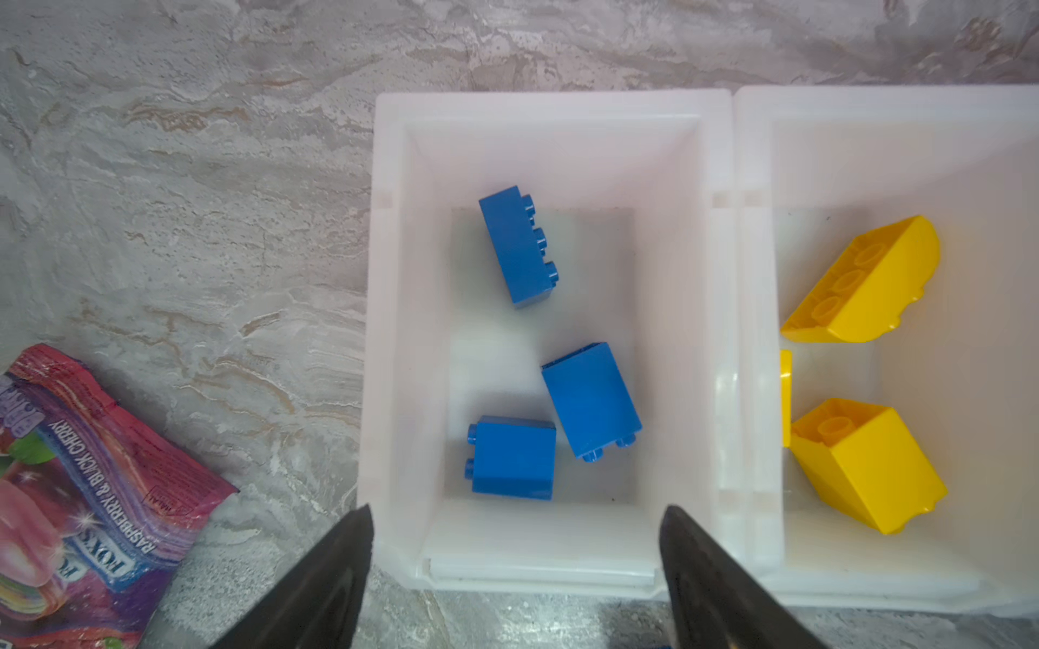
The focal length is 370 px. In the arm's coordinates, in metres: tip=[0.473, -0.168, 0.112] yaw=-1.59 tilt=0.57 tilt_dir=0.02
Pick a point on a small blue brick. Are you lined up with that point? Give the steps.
Small blue brick: at (510, 467)
Spot straight below the gripper: (519, 450)
Offset right in the picture ≈ -0.004 m
Offset up in the picture ≈ -0.008 m
Picture right, in the arm's axes = (cos(yaw), sin(yaw)) = (cos(-1.59), sin(-1.59)) = (-0.019, -1.000)
Picture up, in the arm's axes = (-sin(yaw), cos(yaw)) = (1.000, -0.019)
Move = offset right × picture right + offset up × picture up = -0.004 × (-0.019, -1.000) + (-0.008) × (1.000, -0.019) = (-0.008, 0.004) m
New position = tip + move = (0.473, -0.168) + (-0.008, 0.004) = (0.465, -0.164) m
Distance to move = √((-0.008)² + 0.004²) = 0.009 m
Lined up (within 0.02 m)? 0.009 < 0.02, so yes
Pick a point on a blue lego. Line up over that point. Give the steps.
Blue lego: at (597, 413)
Spot straight below the gripper: (519, 450)
Offset right in the picture ≈ 0.034 m
Offset up in the picture ≈ 0.019 m
Picture right, in the arm's axes = (cos(yaw), sin(yaw)) = (cos(-1.59), sin(-1.59)) = (-0.019, -1.000)
Picture up, in the arm's axes = (-sin(yaw), cos(yaw)) = (1.000, -0.019)
Move = offset right × picture right + offset up × picture up = 0.034 × (-0.019, -1.000) + 0.019 × (1.000, -0.019) = (0.018, -0.034) m
New position = tip + move = (0.473, -0.168) + (0.018, -0.034) = (0.491, -0.202) m
Distance to move = √(0.018² + (-0.034)²) = 0.038 m
Lined up before moving (within 0.02 m)? 0.038 ≥ 0.02, so no
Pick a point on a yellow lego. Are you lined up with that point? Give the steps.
Yellow lego: at (853, 307)
Spot straight below the gripper: (519, 450)
Offset right in the picture ≈ 0.144 m
Offset up in the picture ≈ 0.061 m
Picture right, in the arm's axes = (cos(yaw), sin(yaw)) = (cos(-1.59), sin(-1.59)) = (-0.019, -1.000)
Picture up, in the arm's axes = (-sin(yaw), cos(yaw)) = (1.000, -0.019)
Move = offset right × picture right + offset up × picture up = 0.144 × (-0.019, -1.000) + 0.061 × (1.000, -0.019) = (0.058, -0.145) m
New position = tip + move = (0.473, -0.168) + (0.058, -0.145) = (0.531, -0.313) m
Distance to move = √(0.058² + (-0.145)²) = 0.156 m
Lined up (within 0.02 m)? 0.156 ≥ 0.02, so no
